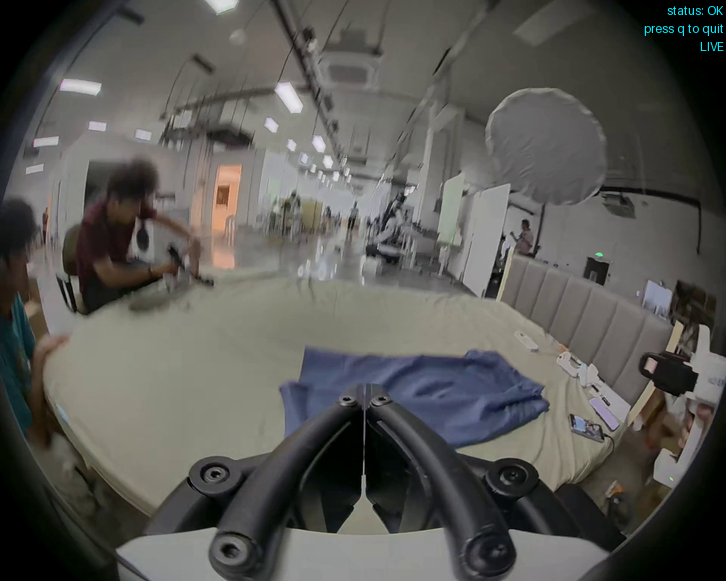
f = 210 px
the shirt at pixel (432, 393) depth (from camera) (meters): 0.44
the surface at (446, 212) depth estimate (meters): 4.17
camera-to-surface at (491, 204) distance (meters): 2.78
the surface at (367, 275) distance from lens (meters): 3.31
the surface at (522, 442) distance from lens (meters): 0.30
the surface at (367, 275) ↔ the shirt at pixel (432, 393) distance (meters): 2.90
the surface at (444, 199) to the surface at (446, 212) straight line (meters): 0.39
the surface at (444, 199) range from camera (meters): 4.30
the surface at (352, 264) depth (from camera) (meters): 3.89
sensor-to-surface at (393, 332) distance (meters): 0.70
